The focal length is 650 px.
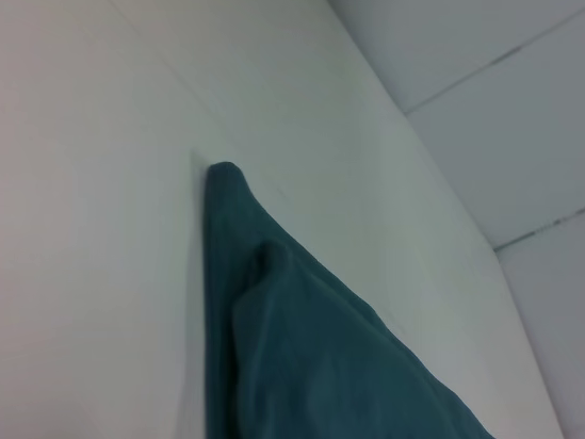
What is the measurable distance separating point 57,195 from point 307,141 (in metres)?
0.328

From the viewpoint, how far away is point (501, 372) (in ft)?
2.620

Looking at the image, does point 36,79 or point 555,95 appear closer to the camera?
point 36,79

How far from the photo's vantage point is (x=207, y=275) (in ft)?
0.983

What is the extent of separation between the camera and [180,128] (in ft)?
1.143

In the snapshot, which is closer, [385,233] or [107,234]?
[107,234]

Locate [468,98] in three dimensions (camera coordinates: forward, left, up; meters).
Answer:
(1.051, -0.278, 0.192)

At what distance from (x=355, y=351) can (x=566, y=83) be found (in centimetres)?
85.1

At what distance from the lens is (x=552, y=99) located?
1.059 m

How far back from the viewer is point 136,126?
309 millimetres

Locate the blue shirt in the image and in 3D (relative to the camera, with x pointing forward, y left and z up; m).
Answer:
(308,380), at (0.288, -0.007, -0.072)

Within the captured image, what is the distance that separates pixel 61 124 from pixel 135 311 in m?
0.081

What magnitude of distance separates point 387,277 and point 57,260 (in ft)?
1.244

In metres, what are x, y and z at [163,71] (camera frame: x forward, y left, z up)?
(0.362, 0.072, 0.082)

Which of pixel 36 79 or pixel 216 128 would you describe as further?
pixel 216 128

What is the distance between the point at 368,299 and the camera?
0.488 meters

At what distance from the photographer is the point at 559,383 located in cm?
105.3

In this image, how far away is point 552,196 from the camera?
1.194 m
